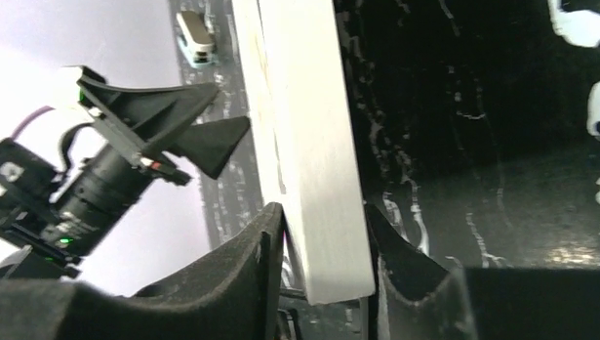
The extra depth of the spot at 226,134 over the spot at 304,133 is 14.5 inches.
In camera coordinates, the spot at 248,124 has a depth of 18.6 inches.
The actual distance between the spot at 304,133 and the spot at 391,178 is close to 6.1 inches.
